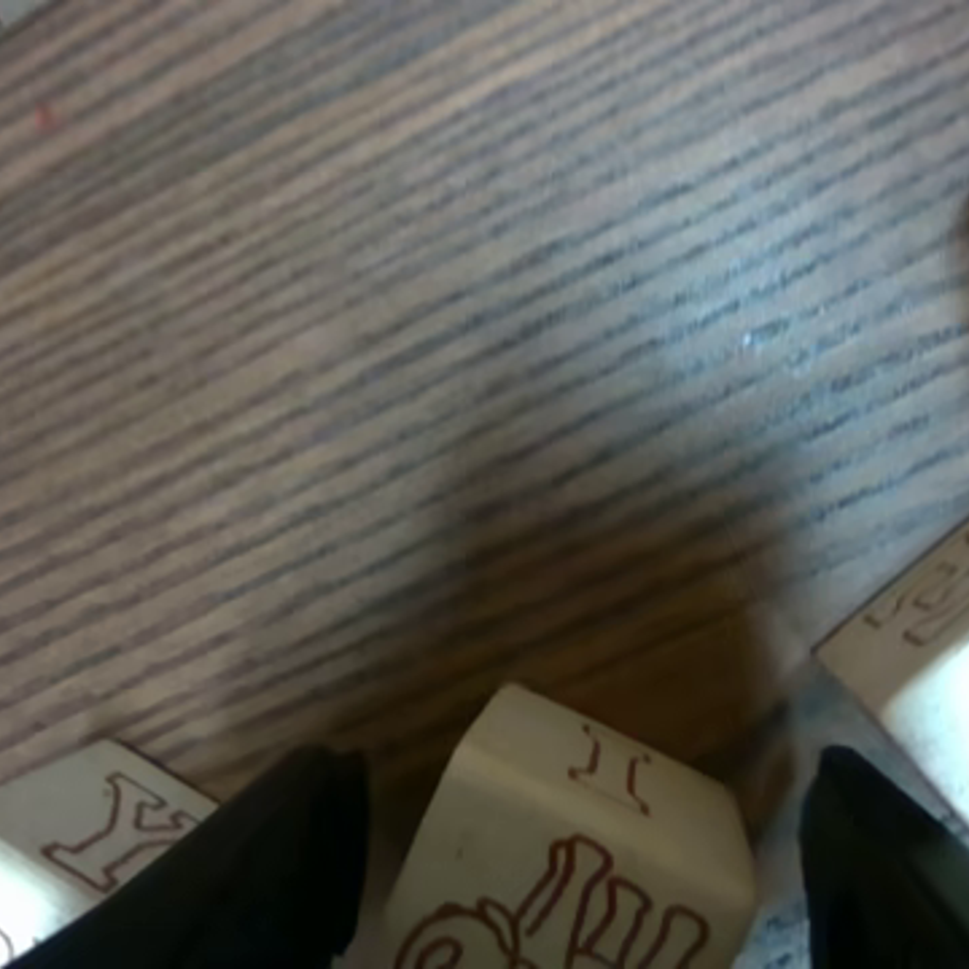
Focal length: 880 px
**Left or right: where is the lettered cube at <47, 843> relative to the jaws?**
left

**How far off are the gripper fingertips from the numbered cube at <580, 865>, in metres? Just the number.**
0.018

